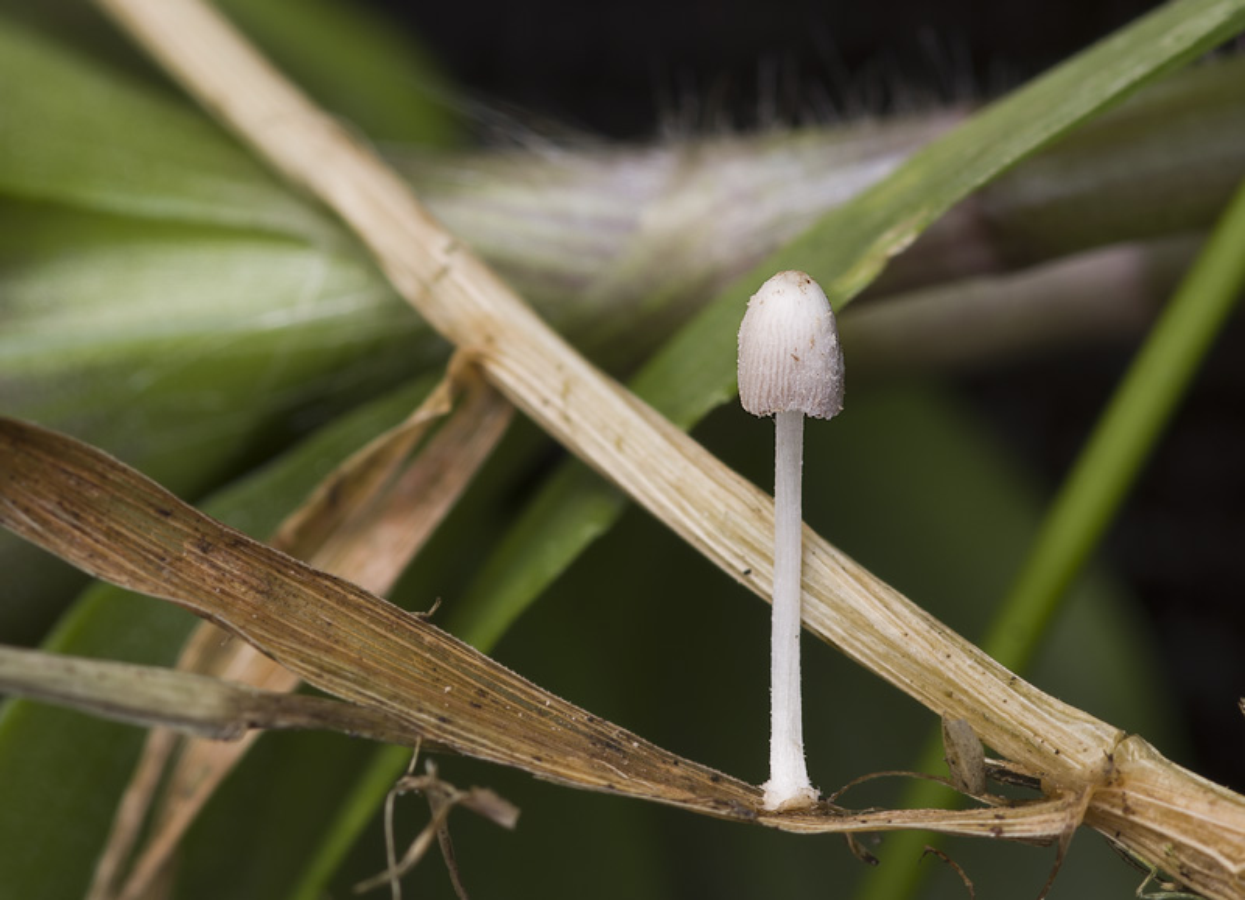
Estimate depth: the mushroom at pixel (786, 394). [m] The mushroom at pixel (786, 394) sits about 0.071m away.
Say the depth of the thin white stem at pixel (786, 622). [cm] I'd say 7.7cm.
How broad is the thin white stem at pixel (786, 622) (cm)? Just about 0.1cm.
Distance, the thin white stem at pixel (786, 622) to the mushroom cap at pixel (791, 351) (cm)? Roughly 1.2cm.
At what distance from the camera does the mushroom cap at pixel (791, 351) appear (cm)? 7.0cm from the camera.
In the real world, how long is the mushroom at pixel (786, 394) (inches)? Roughly 0.8in at its longest.
